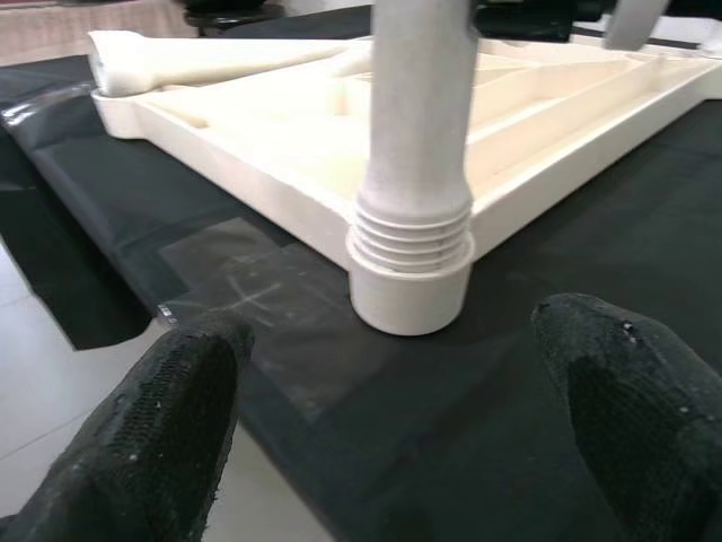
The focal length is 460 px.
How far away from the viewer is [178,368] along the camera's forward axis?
70mm

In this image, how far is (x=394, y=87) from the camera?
0.13 meters

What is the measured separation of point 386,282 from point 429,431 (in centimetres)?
5.2

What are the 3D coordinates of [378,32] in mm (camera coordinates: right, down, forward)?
(4, -65, 124)

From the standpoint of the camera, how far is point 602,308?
0.08 meters

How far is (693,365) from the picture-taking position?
0.216 ft

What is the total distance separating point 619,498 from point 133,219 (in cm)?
24.9

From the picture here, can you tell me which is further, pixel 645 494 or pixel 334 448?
pixel 334 448

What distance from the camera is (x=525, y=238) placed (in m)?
0.23

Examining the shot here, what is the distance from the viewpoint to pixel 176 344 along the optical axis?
3.03 inches

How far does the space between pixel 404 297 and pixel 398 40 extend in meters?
0.08

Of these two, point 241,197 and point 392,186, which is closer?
point 392,186

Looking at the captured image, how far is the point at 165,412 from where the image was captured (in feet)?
0.21

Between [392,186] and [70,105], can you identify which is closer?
[392,186]

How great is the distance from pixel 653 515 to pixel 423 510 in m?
0.07

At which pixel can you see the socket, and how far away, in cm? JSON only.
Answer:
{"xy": [408, 283], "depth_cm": 16.2}

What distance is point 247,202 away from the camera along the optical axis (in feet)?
0.82

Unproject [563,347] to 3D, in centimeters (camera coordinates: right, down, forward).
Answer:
(3.7, 1.4, 8.6)
